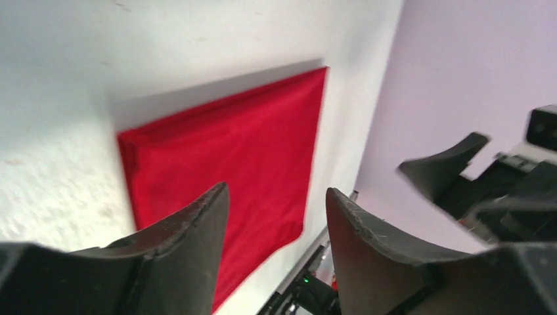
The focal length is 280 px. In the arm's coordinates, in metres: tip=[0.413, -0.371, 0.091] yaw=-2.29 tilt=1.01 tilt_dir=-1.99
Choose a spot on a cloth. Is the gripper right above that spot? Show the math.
Cloth: at (238, 141)
Where the gripper would land: (180, 149)
Offset right in the image ≈ 0.054 m
Offset up in the image ≈ -0.023 m (measured parallel to the ground, though from here the point appears above the landing spot)
Image right, in the arm's axes = (cos(yaw), sin(yaw)) = (cos(-2.29), sin(-2.29)) = (-0.659, -0.752)
Image up, in the arm's axes = (-sin(yaw), cos(yaw)) = (0.752, -0.659)
Move = offset right * image right + offset up * image up = 0.054 * (-0.659, -0.752) + (-0.023) * (0.752, -0.659) = (-0.053, -0.025) m
Goal = tip + move = (0.413, -0.371) + (-0.053, -0.025) = (0.360, -0.396) m
Length of the move = sqrt((-0.053)^2 + (-0.025)^2) = 0.059 m
Lined up (within 0.02 m)? 0.059 >= 0.02, so no
